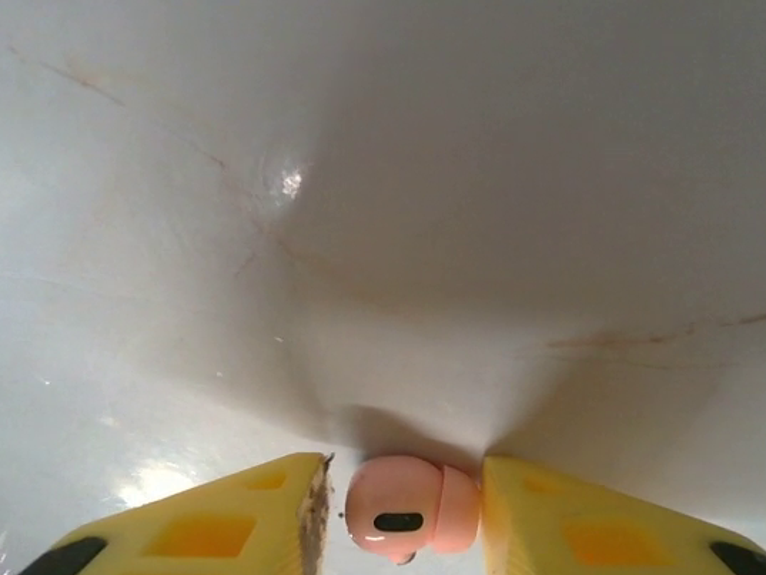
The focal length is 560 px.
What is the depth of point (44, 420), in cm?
12.5
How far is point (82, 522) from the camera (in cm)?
16.6
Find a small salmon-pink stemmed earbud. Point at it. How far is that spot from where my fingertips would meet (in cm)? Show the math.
Where the fingertips would meet: pixel (404, 480), depth: about 9.4 cm
Small salmon-pink stemmed earbud: pixel (407, 504), depth: about 9.2 cm
Forward = object depth - fingertip depth = 9.2 - 9.4 = -0.2 cm
Right of the fingertips: about 0.0 cm
Down from the fingertips: about 0.3 cm
Distance = sqrt(forward^2 + right^2 + down^2) = sqrt((-0.2)^2 + 0.0^2 + 0.3^2) = 0.4 cm
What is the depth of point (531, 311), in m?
0.069
